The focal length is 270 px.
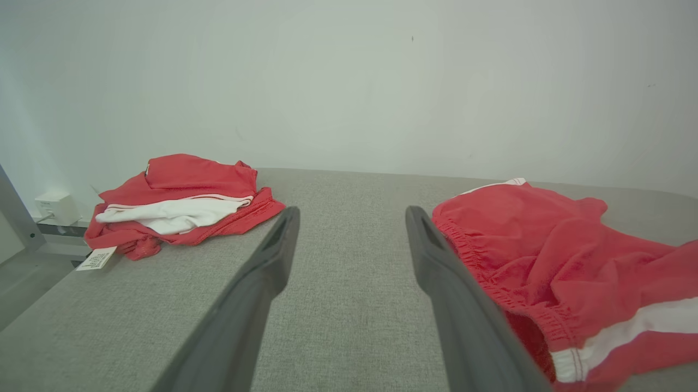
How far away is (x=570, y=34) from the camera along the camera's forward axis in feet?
1.76

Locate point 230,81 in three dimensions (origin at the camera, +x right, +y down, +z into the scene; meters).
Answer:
(-0.280, -0.294, 0.607)

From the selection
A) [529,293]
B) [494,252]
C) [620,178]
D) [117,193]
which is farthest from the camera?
[620,178]

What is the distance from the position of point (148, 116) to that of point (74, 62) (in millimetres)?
203

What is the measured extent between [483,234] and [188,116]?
70.4cm

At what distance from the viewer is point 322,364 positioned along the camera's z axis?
200 millimetres

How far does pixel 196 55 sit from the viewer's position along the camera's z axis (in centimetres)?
58.4

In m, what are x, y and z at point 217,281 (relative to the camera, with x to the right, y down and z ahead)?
(-0.133, 0.074, 0.261)

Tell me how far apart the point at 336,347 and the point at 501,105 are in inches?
25.19

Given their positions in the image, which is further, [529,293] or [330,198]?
[330,198]

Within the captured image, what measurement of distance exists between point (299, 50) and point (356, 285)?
53.9 centimetres

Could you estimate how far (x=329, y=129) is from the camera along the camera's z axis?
0.65 meters

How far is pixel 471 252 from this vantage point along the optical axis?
255mm

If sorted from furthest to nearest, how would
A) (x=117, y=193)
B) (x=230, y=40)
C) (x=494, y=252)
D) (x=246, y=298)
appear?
(x=230, y=40), (x=117, y=193), (x=494, y=252), (x=246, y=298)

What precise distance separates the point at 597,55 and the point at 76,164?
1.35m

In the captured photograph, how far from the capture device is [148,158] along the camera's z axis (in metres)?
0.70

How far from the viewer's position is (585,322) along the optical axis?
171 mm

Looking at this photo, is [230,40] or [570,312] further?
[230,40]

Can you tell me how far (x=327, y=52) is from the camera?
1.880 feet

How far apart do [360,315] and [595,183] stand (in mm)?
796

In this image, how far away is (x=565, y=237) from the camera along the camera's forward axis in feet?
0.88

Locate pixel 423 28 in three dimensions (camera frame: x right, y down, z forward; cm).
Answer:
(15.1, -37.6, 54.5)
